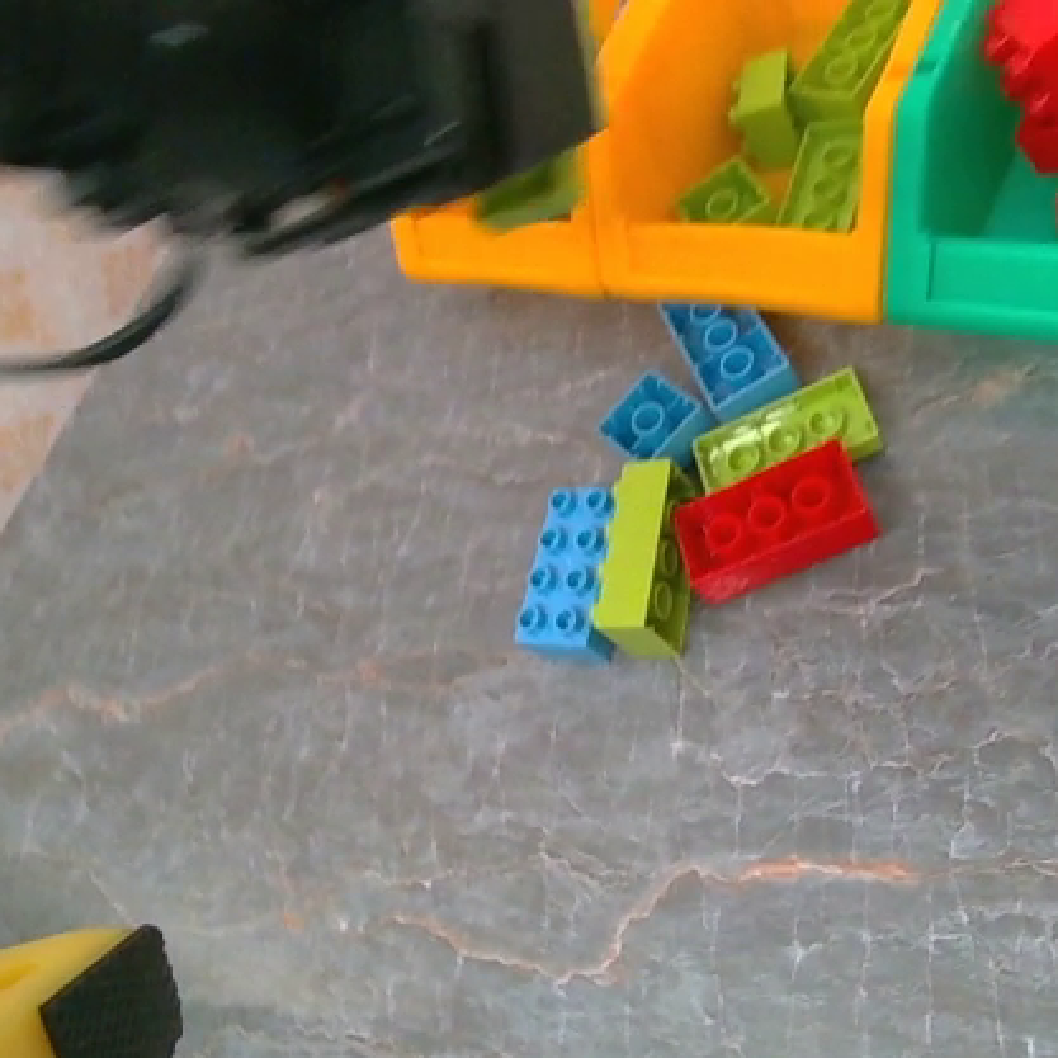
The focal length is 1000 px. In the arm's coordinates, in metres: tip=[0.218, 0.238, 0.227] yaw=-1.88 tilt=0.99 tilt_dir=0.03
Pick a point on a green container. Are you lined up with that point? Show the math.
Green container: at (980, 260)
Going straight down, the gripper lands at: (1001, 1045)
Gap right in the picture ≈ 0.036 m (as if seen from straight overhead; perspective puts the point's pixel left of the landing spot)
Gap up in the picture ≈ 0.222 m
Picture right, in the arm's axes = (cos(yaw), sin(yaw)) = (cos(-1.88), sin(-1.88)) = (-0.304, -0.953)
Picture up, in the arm's axes = (-sin(yaw), cos(yaw)) = (0.953, -0.304)
Move = gap right × picture right + gap up × picture up = 0.036 × (-0.304, -0.953) + 0.222 × (0.953, -0.304) = (0.201, -0.102) m
New position = tip + move = (0.218, 0.238) + (0.201, -0.102) = (0.419, 0.136) m
Length of the move = √(0.201² + (-0.102)²) = 0.225 m
Lined up (within 0.02 m)? 0.225 ≥ 0.02, so no
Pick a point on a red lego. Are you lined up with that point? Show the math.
Red lego: at (777, 521)
Going straight down, the gripper lands at: (1001, 1045)
Gap right in the picture ≈ -0.043 m
Gap up in the picture ≈ 0.161 m
Picture right, in the arm's axes = (cos(yaw), sin(yaw)) = (cos(-1.88), sin(-1.88)) = (-0.304, -0.953)
Picture up, in the arm's axes = (-sin(yaw), cos(yaw)) = (0.953, -0.304)
Move = gap right × picture right + gap up × picture up = -0.043 × (-0.304, -0.953) + 0.161 × (0.953, -0.304) = (0.167, -0.008) m
New position = tip + move = (0.218, 0.238) + (0.167, -0.008) = (0.385, 0.230) m
Length of the move = √(0.167² + (-0.008)²) = 0.167 m
Lined up (within 0.02 m)? 0.167 ≥ 0.02, so no
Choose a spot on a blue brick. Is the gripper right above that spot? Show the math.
Blue brick: at (734, 353)
Going straight down, the gripper lands at: (1001, 1045)
Gap right in the picture ≈ -0.054 m
Gap up in the picture ≈ 0.235 m
Picture right, in the arm's axes = (cos(yaw), sin(yaw)) = (cos(-1.88), sin(-1.88)) = (-0.304, -0.953)
Picture up, in the arm's axes = (-sin(yaw), cos(yaw)) = (0.953, -0.304)
Move = gap right × picture right + gap up × picture up = -0.054 × (-0.304, -0.953) + 0.235 × (0.953, -0.304) = (0.240, -0.020) m
New position = tip + move = (0.218, 0.238) + (0.240, -0.020) = (0.458, 0.218) m
Length of the move = √(0.240² + (-0.020)²) = 0.241 m
Lined up (within 0.02 m)? 0.241 ≥ 0.02, so no
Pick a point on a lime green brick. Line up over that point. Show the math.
Lime green brick: at (828, 407)
Going straight down, the gripper lands at: (1001, 1045)
Gap right in the picture ≈ -0.024 m
Gap up in the picture ≈ 0.206 m
Picture right, in the arm's axes = (cos(yaw), sin(yaw)) = (cos(-1.88), sin(-1.88)) = (-0.304, -0.953)
Picture up, in the arm's axes = (-sin(yaw), cos(yaw)) = (0.953, -0.304)
Move = gap right × picture right + gap up × picture up = -0.024 × (-0.304, -0.953) + 0.206 × (0.953, -0.304) = (0.204, -0.040) m
New position = tip + move = (0.218, 0.238) + (0.204, -0.040) = (0.422, 0.198) m
Length of the move = √(0.204² + (-0.040)²) = 0.208 m
Already lined up (within 0.02 m)? 0.208 ≥ 0.02, so no
